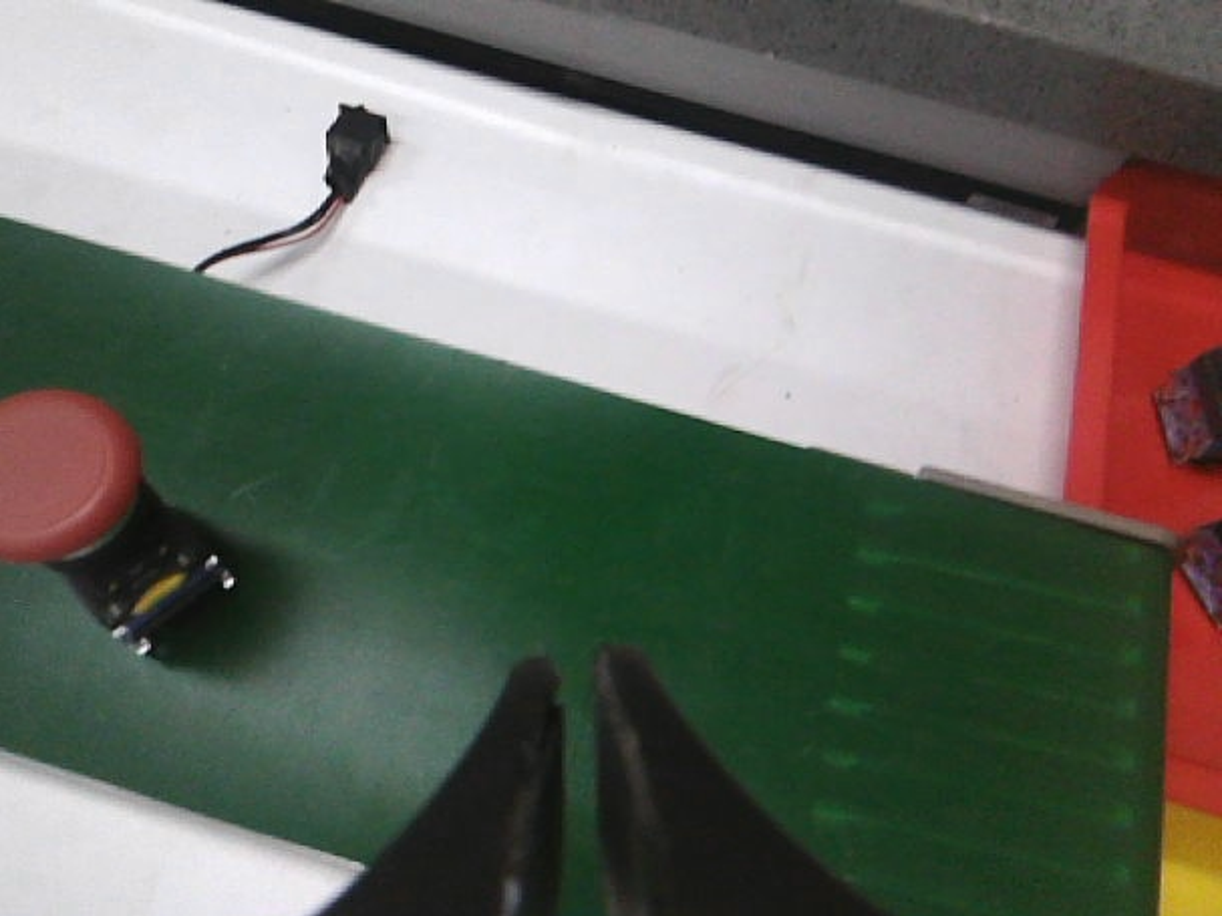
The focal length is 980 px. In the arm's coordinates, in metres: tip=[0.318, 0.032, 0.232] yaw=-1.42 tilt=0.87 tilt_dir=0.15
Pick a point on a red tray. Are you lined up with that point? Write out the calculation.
Red tray: at (1142, 403)
Where the gripper would land if lowered vertically: (590, 730)
Gap right in the picture ≈ 0.217 m
Gap up in the picture ≈ 0.170 m
Picture right, in the arm's axes = (cos(yaw), sin(yaw)) = (cos(-1.42), sin(-1.42)) = (0.150, -0.989)
Picture up, in the arm's axes = (-sin(yaw), cos(yaw)) = (0.989, 0.150)
Move = gap right · picture right + gap up · picture up = 0.217 · (0.150, -0.989) + 0.170 · (0.989, 0.150) = (0.201, -0.189) m
Goal = tip + move = (0.318, 0.032) + (0.201, -0.189) = (0.519, -0.157) m
Distance to move = √(0.201² + (-0.189)²) = 0.276 m
Lined up (within 0.02 m)? 0.276 ≥ 0.02, so no
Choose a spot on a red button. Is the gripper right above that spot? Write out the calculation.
Red button: at (41, 478)
Where the gripper would land if lowered vertically: (590, 730)
Gap right in the picture ≈ -0.112 m
Gap up in the picture ≈ 0.073 m
Picture right, in the arm's axes = (cos(yaw), sin(yaw)) = (cos(-1.42), sin(-1.42)) = (0.150, -0.989)
Picture up, in the arm's axes = (-sin(yaw), cos(yaw)) = (0.989, 0.150)
Move = gap right · picture right + gap up · picture up = -0.112 · (0.150, -0.989) + 0.073 · (0.989, 0.150) = (0.055, 0.122) m
Goal = tip + move = (0.318, 0.032) + (0.055, 0.122) = (0.373, 0.154) m
Distance to move = √(0.055² + 0.122²) = 0.134 m
Lined up (within 0.02 m)? 0.134 ≥ 0.02, so no
